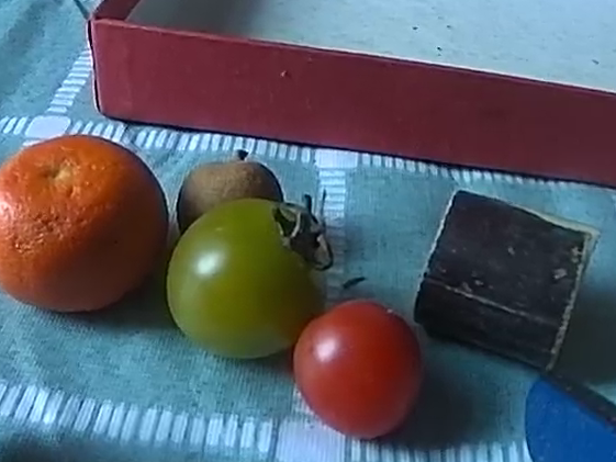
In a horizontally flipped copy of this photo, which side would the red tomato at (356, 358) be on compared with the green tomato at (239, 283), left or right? Left.
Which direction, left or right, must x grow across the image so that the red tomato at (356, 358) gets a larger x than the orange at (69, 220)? Right.
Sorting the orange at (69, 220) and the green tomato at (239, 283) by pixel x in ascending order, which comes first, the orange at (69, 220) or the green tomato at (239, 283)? The orange.
